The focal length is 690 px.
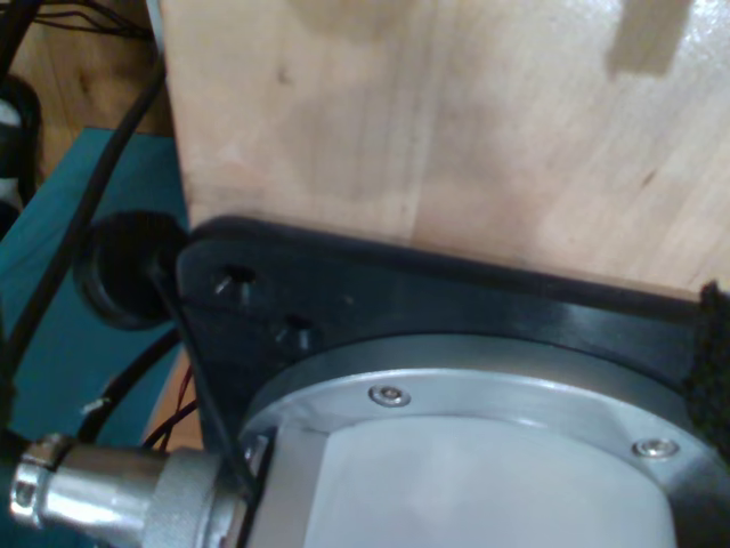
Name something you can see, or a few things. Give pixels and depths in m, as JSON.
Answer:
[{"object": "black plate", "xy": [456, 297], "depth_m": 0.122}]

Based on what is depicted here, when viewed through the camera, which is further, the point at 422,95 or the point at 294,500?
the point at 294,500

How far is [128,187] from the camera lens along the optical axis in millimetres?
1017

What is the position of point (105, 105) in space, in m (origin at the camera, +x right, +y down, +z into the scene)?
(-0.434, -0.292, 1.184)

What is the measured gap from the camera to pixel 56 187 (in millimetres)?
1127

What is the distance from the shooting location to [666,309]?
11.9cm

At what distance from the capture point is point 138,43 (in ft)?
3.536

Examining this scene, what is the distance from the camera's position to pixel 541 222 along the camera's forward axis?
0.366 feet

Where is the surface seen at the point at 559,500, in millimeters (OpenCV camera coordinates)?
(36, 40, 128)

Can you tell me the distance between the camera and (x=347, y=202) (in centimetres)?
11.6

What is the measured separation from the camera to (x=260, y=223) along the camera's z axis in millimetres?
123

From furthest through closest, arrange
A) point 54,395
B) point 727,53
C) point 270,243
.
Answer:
1. point 54,395
2. point 270,243
3. point 727,53

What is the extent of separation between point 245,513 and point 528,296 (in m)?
0.071

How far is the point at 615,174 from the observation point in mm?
102

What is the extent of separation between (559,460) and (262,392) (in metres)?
0.062

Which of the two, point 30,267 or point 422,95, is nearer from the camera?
point 422,95

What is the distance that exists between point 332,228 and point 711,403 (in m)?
0.074

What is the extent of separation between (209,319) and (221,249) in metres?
0.022
